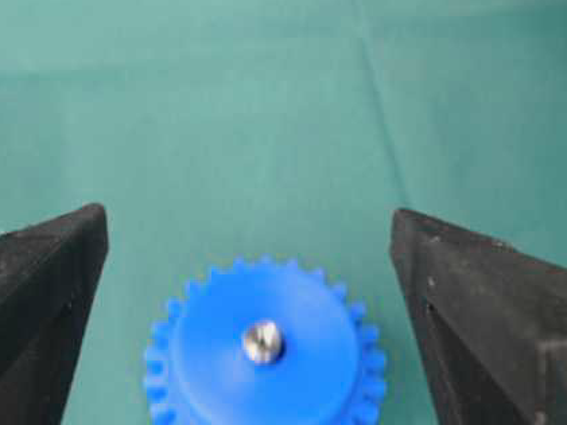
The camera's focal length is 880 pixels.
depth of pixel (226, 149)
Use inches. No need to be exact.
14 in
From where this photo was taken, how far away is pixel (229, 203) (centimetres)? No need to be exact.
35 cm
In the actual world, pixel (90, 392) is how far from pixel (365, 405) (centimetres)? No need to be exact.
10 cm
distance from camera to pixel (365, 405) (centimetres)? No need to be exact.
28 cm
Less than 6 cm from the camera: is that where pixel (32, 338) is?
no
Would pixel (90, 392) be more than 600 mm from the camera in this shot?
no
